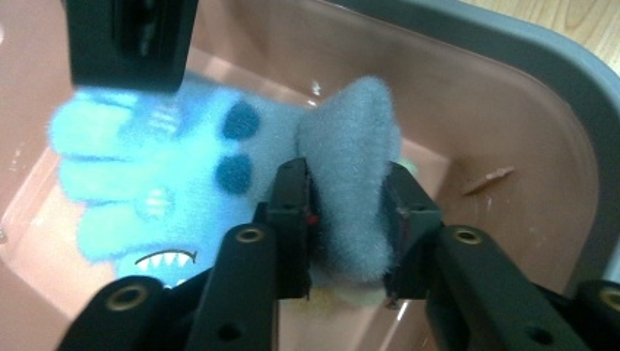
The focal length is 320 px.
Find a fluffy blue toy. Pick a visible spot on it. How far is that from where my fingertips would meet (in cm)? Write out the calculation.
Where the fingertips would meet: at (336, 196), depth ≈ 11.4 cm
Fluffy blue toy: at (173, 157), depth ≈ 9.5 cm
Forward = object depth - fingertip depth = 9.5 - 11.4 = -1.9 cm
Right of the fingertips ≈ -5.1 cm
Down from the fingertips ≈ -1.3 cm
Distance = √(forward² + right² + down²) = √((-1.9)² + (-5.1)² + (-1.3)²) = 5.6 cm
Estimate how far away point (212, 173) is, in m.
0.097
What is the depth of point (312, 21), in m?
0.116
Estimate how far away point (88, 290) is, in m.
0.176
